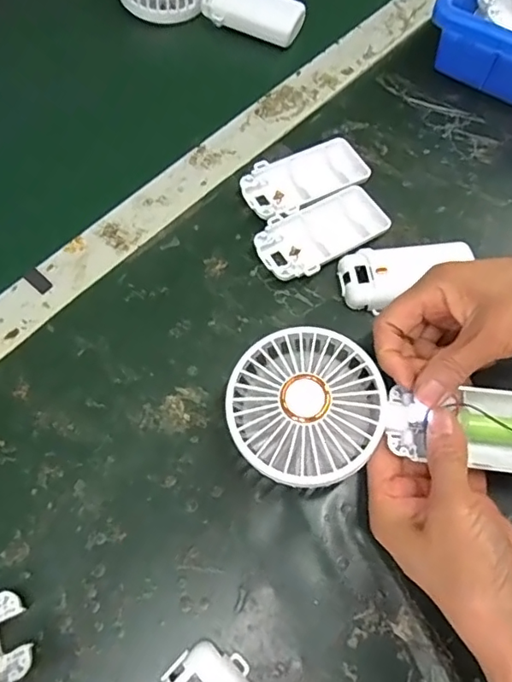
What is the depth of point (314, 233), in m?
0.384
